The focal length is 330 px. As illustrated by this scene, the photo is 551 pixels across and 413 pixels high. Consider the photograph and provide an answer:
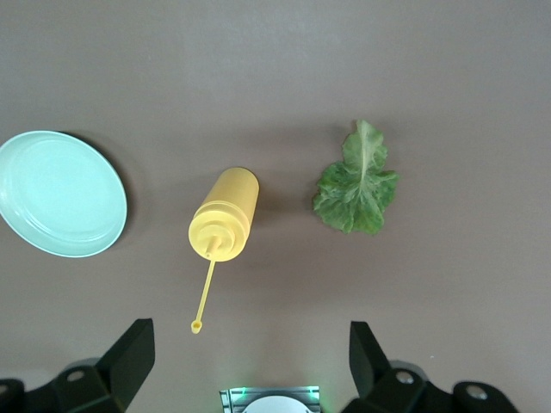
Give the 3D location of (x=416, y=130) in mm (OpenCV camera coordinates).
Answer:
(194, -109, 465)

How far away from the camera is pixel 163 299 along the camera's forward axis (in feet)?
1.916

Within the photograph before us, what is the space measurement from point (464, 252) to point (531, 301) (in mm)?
164

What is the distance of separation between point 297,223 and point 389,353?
0.319 metres

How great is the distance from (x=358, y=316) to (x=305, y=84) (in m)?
0.398

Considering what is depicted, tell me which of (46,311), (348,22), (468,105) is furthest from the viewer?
(46,311)

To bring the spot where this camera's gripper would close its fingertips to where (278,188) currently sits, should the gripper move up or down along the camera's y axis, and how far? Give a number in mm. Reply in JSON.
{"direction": "up", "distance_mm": 90}

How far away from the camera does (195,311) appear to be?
23.29 inches

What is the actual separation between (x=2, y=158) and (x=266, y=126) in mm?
382

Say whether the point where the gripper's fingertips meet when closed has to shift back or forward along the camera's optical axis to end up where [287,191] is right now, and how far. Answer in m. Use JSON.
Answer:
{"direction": "forward", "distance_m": 0.341}

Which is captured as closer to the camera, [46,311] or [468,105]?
[468,105]

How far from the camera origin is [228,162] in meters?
0.488

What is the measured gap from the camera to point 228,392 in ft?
2.185

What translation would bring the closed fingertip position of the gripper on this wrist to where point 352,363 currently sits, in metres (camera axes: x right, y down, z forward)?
(0.043, 0.007, -0.021)

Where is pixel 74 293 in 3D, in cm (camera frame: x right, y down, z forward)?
(-35.9, 15.2, 58.3)

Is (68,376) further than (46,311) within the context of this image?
No

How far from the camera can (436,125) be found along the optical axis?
462 mm

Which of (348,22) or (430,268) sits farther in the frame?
(430,268)

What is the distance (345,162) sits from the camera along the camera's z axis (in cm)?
48.1

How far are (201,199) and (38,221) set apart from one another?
0.267 meters

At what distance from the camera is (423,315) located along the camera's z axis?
0.583m

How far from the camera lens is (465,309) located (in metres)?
0.576

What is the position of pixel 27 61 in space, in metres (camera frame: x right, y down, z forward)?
(-0.337, -0.197, 0.444)

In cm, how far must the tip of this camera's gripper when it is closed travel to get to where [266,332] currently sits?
47.2

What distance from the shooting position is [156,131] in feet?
1.554

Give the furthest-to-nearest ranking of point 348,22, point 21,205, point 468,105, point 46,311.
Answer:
point 46,311, point 21,205, point 468,105, point 348,22

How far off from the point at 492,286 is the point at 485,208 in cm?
14.9
